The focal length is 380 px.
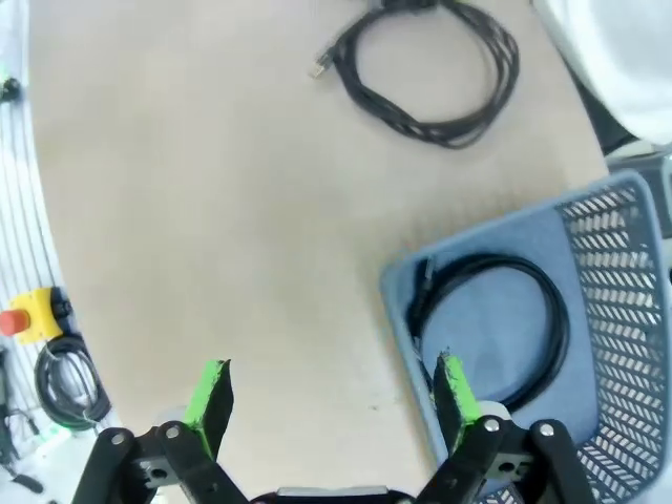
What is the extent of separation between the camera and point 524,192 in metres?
0.337

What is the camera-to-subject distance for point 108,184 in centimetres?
32.9

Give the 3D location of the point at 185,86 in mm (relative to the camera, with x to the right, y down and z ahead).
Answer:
(-148, -171, 327)

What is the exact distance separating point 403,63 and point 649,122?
0.915ft

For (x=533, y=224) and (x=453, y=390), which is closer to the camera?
(x=453, y=390)

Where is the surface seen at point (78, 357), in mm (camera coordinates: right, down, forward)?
(-383, 145, 461)

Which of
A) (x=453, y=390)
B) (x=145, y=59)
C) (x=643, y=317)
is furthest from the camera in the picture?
(x=145, y=59)

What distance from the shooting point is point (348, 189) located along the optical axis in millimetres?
334

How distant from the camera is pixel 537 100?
0.334 meters

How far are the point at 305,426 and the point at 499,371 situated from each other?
0.196 meters

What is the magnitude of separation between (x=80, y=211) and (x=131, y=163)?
0.078 meters

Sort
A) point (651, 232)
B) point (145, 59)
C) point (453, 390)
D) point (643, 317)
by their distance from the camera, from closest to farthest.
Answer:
point (453, 390)
point (651, 232)
point (643, 317)
point (145, 59)

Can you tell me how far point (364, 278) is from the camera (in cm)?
33.7

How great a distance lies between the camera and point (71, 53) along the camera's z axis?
0.320m

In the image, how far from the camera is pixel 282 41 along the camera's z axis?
32.7 centimetres

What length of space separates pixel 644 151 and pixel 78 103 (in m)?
1.636

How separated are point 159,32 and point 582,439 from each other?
66.0cm

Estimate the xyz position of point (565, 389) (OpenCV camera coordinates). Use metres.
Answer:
(0.247, 0.139, 0.340)

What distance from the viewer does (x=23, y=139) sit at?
462mm

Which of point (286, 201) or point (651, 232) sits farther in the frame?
point (286, 201)

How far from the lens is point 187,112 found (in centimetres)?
32.8

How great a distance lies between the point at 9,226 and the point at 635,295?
0.835m

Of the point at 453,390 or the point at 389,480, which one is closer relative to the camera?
the point at 453,390
